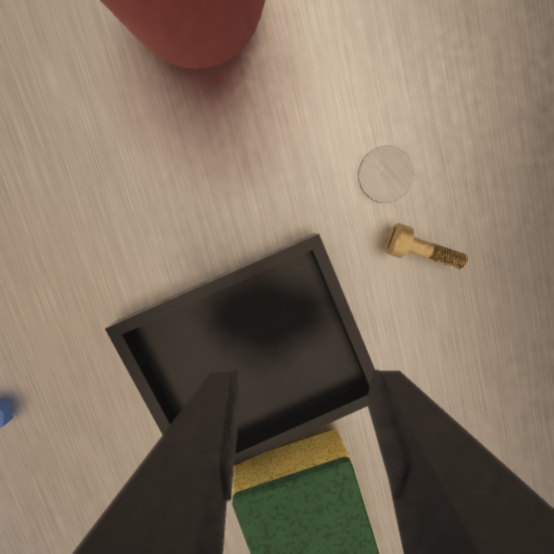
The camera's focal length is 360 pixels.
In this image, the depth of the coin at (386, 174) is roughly 7 inches.
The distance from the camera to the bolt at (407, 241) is 6 inches.
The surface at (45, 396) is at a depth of 7 inches.
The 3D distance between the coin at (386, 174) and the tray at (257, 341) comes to 4 inches.
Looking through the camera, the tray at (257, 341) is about 7 inches away.
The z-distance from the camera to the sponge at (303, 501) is 6 inches.
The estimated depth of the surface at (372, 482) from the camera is 8 inches.
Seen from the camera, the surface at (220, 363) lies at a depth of 7 inches.
